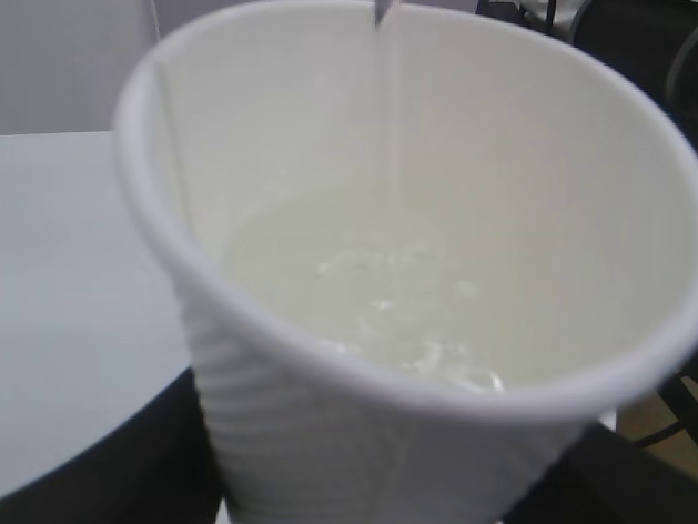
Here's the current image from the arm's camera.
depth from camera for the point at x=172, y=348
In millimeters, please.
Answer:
337
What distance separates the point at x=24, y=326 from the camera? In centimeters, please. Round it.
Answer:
35
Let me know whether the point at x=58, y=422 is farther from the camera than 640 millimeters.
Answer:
No
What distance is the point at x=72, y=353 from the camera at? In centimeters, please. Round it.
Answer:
33
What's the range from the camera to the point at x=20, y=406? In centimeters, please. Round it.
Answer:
30
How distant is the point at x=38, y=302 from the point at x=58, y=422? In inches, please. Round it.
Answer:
4
